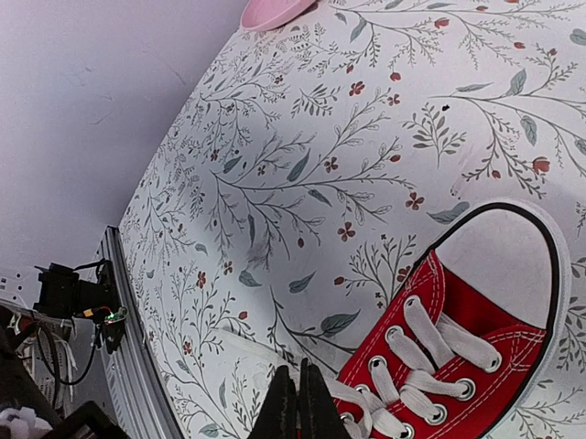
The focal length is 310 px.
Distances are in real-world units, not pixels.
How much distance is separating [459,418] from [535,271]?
0.226 ft

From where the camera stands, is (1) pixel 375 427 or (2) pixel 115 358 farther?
(2) pixel 115 358

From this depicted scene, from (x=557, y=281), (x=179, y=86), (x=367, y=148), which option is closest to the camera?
(x=557, y=281)

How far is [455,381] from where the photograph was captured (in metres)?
0.105

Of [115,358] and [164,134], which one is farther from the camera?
[164,134]

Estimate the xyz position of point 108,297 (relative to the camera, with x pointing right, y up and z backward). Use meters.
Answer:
(-0.324, -0.139, -0.467)

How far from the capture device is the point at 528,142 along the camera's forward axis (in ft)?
0.502

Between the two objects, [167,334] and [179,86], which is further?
[179,86]

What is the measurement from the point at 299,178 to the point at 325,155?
0.031 m

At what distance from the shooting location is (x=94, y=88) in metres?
0.494

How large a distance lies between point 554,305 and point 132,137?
2.303 feet

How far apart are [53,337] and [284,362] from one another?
2.659 ft

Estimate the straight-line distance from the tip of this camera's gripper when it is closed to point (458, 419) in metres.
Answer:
0.074

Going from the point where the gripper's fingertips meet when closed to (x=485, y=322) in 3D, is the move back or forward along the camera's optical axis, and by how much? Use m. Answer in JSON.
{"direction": "forward", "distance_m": 0.018}

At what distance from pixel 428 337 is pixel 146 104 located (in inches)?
25.64

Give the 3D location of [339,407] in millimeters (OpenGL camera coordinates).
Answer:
(21, -90, -128)

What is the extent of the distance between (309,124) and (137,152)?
48.2cm

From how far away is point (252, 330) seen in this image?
25.1 cm

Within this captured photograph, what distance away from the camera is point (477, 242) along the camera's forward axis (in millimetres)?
121

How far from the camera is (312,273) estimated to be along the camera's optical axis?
232 mm

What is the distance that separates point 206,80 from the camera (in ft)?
1.704

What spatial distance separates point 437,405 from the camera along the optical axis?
0.104m

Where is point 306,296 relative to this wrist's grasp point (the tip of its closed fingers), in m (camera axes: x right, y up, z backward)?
(0.007, -0.007, -0.135)

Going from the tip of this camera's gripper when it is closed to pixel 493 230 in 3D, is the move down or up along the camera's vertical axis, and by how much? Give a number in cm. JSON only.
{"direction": "up", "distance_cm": 4.7}

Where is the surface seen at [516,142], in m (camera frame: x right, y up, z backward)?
(0.140, 0.048, -0.159)

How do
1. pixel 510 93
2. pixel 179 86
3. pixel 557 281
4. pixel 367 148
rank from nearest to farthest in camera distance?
pixel 557 281 < pixel 510 93 < pixel 367 148 < pixel 179 86

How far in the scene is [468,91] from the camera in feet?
0.627
